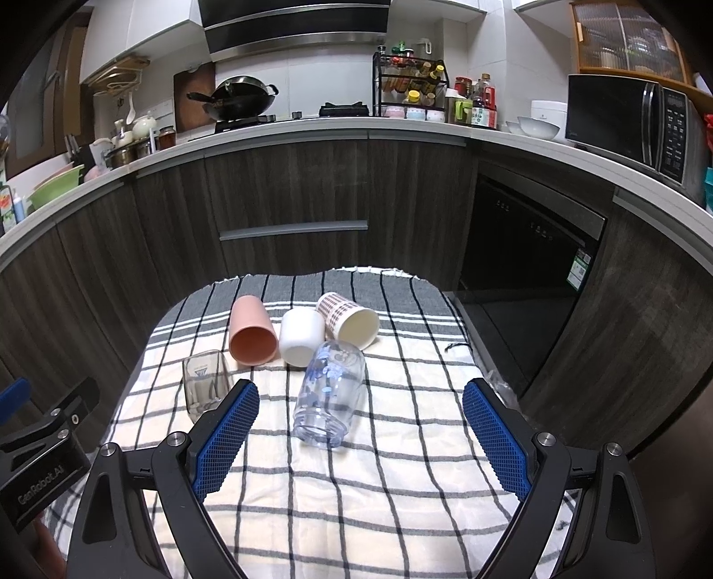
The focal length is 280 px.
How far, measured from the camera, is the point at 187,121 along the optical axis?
1041 millimetres

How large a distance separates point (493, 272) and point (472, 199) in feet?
0.998

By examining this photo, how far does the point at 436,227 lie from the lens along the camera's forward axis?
3.376ft

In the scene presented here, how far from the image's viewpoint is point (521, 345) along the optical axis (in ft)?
2.339

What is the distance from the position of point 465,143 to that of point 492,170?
16.5cm

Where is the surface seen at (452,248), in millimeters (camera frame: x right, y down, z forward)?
(386, -243, 1086)

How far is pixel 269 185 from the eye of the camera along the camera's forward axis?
0.879 metres

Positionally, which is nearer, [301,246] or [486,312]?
[486,312]

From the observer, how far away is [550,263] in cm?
55.5

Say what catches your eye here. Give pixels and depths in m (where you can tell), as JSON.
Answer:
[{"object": "black oven", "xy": [526, 249], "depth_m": 0.650}, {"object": "glass", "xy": [205, 383]}, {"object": "small table", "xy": [308, 502], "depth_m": 0.231}]

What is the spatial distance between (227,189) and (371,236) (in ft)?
1.908

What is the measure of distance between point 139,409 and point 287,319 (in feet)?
0.940

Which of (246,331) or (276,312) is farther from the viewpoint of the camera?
(276,312)

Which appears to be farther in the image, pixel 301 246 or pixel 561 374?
pixel 301 246

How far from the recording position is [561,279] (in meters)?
0.519

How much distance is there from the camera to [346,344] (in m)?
0.336

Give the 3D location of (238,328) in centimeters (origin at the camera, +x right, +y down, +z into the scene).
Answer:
(-16.7, 3.1, 35.0)

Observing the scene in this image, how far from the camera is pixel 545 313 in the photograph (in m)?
0.594
